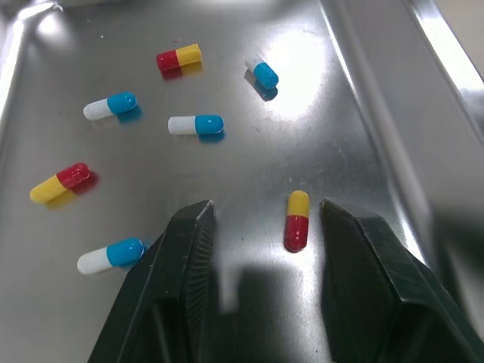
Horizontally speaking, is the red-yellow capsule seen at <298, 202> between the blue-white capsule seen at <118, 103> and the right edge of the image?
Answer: yes
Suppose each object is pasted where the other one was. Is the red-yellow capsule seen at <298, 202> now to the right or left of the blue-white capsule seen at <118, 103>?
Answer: left
